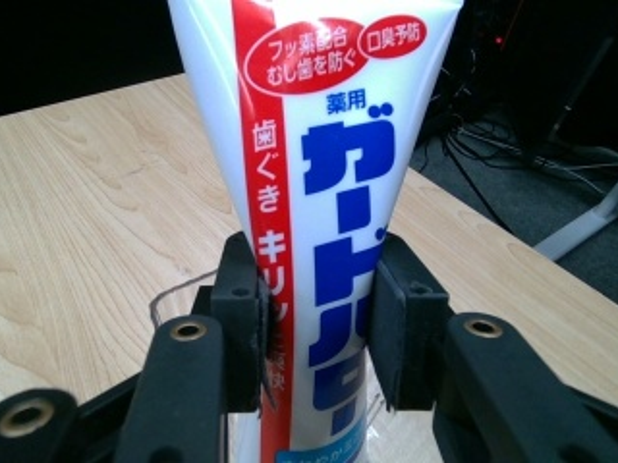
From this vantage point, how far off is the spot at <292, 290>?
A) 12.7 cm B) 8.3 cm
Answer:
B
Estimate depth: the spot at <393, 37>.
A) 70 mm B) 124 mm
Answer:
A
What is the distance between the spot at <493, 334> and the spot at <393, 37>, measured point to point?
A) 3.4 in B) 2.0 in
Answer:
B
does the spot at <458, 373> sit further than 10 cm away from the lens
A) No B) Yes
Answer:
A
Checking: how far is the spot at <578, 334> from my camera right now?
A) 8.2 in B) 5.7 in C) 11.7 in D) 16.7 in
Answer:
C
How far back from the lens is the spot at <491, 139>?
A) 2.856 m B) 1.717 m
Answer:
B
